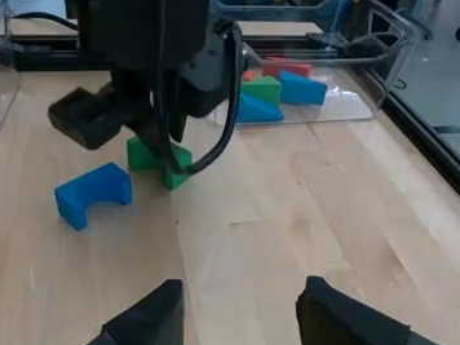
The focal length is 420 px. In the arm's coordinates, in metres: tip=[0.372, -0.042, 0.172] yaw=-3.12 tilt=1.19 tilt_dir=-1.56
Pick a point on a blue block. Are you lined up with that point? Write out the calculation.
Blue block: at (100, 186)
Spot straight below the gripper: below the image
Offset right in the image ≈ -0.098 m
Offset up in the image ≈ 0.229 m
Image right, in the arm's axes = (cos(yaw), sin(yaw)) = (cos(-3.12), sin(-3.12)) = (-1.000, -0.022)
Image up, in the arm's axes = (-sin(yaw), cos(yaw)) = (0.022, -1.000)
Move = offset right * image right + offset up * image up = -0.098 * (-1.000, -0.022) + 0.229 * (0.022, -1.000) = (0.103, -0.227) m
Target = tip + move = (0.372, -0.042) + (0.103, -0.227) = (0.475, -0.269) m
Distance to move = sqrt(0.103^2 + (-0.227)^2) = 0.249 m
Lined up (within 0.02 m)? 0.249 >= 0.02, so no
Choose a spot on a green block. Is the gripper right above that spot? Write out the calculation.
Green block: at (262, 87)
Spot straight below the gripper: below the image
Offset right in the image ≈ 0.063 m
Offset up in the image ≈ 0.417 m
Image right, in the arm's axes = (cos(yaw), sin(yaw)) = (cos(-3.12), sin(-3.12)) = (-1.000, -0.022)
Image up, in the arm's axes = (-sin(yaw), cos(yaw)) = (0.022, -1.000)
Move = offset right * image right + offset up * image up = 0.063 * (-1.000, -0.022) + 0.417 * (0.022, -1.000) = (-0.054, -0.418) m
Target = tip + move = (0.372, -0.042) + (-0.054, -0.418) = (0.318, -0.460) m
Distance to move = sqrt((-0.054)^2 + (-0.418)^2) = 0.421 m
Lined up (within 0.02 m)? 0.421 >= 0.02, so no
